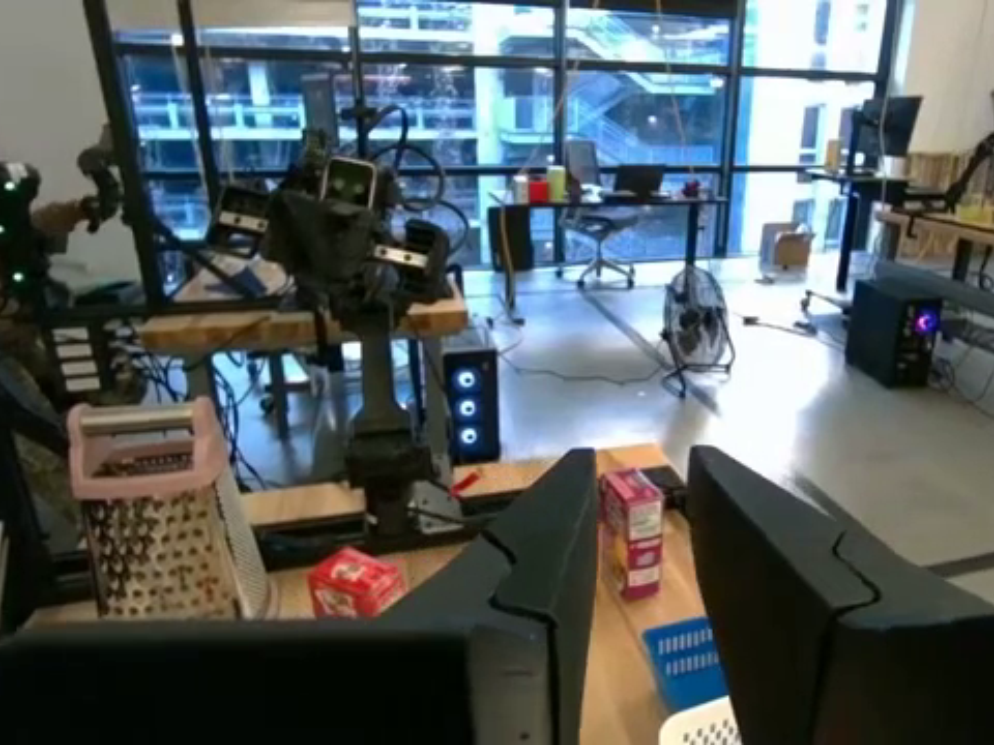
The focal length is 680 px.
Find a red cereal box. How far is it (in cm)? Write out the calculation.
Position in the image: (355, 582)
Edge pixels: (309, 583), (404, 583)
Size in pixels = 404 - 309 = 95 px
Physical size: about 8.0 cm
Distance from the camera = focal length * physical size / size in pixels = 680 * 8.0 / 95 = 57.3 cm
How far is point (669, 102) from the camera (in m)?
4.549
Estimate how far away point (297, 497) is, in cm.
91.7
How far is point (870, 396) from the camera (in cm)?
334.4
